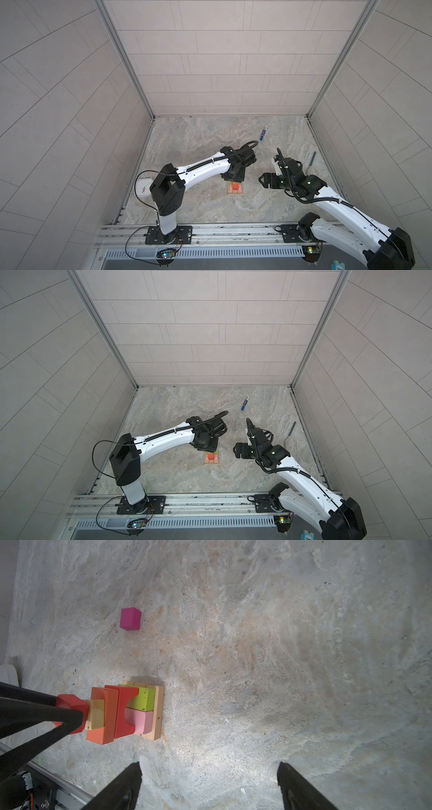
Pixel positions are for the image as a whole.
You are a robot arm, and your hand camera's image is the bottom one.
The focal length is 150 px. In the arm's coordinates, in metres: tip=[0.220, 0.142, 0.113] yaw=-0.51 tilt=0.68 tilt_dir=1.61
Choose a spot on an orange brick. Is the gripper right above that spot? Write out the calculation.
Orange brick: pixel (110, 717)
Going straight down, the gripper lands at: (238, 736)
Error right in the picture ≈ -0.138 m
Error up in the picture ≈ 0.025 m
Picture right, in the arm's axes = (cos(yaw), sin(yaw)) = (cos(-0.51), sin(-0.51)) = (0.873, -0.488)
Picture up, in the arm's axes = (-sin(yaw), cos(yaw)) = (0.488, 0.873)
Move = error right × picture right + error up × picture up = -0.138 × (0.873, -0.488) + 0.025 × (0.488, 0.873) = (-0.108, 0.089) m
Target = tip + move = (0.220, 0.142) + (-0.108, 0.089) = (0.112, 0.231) m
Length of the move = √((-0.108)² + 0.089²) = 0.140 m
Lined up (within 0.02 m)? 0.140 ≥ 0.02, so no
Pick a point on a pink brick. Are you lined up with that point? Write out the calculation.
Pink brick: pixel (142, 723)
Going straight down, the gripper lands at: (238, 736)
Error right in the picture ≈ -0.127 m
Error up in the picture ≈ 0.014 m
Picture right, in the arm's axes = (cos(yaw), sin(yaw)) = (cos(-0.51), sin(-0.51)) = (0.873, -0.488)
Picture up, in the arm's axes = (-sin(yaw), cos(yaw)) = (0.488, 0.873)
Move = error right × picture right + error up × picture up = -0.127 × (0.873, -0.488) + 0.014 × (0.488, 0.873) = (-0.104, 0.074) m
Target = tip + move = (0.220, 0.142) + (-0.104, 0.074) = (0.116, 0.216) m
Length of the move = √((-0.104)² + 0.074²) = 0.128 m
Lined up (within 0.02 m)? 0.128 ≥ 0.02, so no
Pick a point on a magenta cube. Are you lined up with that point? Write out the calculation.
Magenta cube: pixel (129, 619)
Going straight down, the gripper lands at: (238, 736)
Error right in the picture ≈ -0.170 m
Error up in the picture ≈ 0.169 m
Picture right, in the arm's axes = (cos(yaw), sin(yaw)) = (cos(-0.51), sin(-0.51)) = (0.873, -0.488)
Picture up, in the arm's axes = (-sin(yaw), cos(yaw)) = (0.488, 0.873)
Move = error right × picture right + error up × picture up = -0.170 × (0.873, -0.488) + 0.169 × (0.488, 0.873) = (-0.066, 0.230) m
Target = tip + move = (0.220, 0.142) + (-0.066, 0.230) = (0.154, 0.372) m
Length of the move = √((-0.066)² + 0.230²) = 0.239 m
Lined up (within 0.02 m)? 0.239 ≥ 0.02, so no
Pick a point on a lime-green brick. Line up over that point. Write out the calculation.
Lime-green brick: pixel (146, 699)
Going straight down, the gripper lands at: (238, 736)
Error right in the picture ≈ -0.120 m
Error up in the picture ≈ 0.045 m
Picture right, in the arm's axes = (cos(yaw), sin(yaw)) = (cos(-0.51), sin(-0.51)) = (0.873, -0.488)
Picture up, in the arm's axes = (-sin(yaw), cos(yaw)) = (0.488, 0.873)
Move = error right × picture right + error up × picture up = -0.120 × (0.873, -0.488) + 0.045 × (0.488, 0.873) = (-0.083, 0.098) m
Target = tip + move = (0.220, 0.142) + (-0.083, 0.098) = (0.137, 0.240) m
Length of the move = √((-0.083)² + 0.098²) = 0.128 m
Already lined up (within 0.02 m)? 0.128 ≥ 0.02, so no
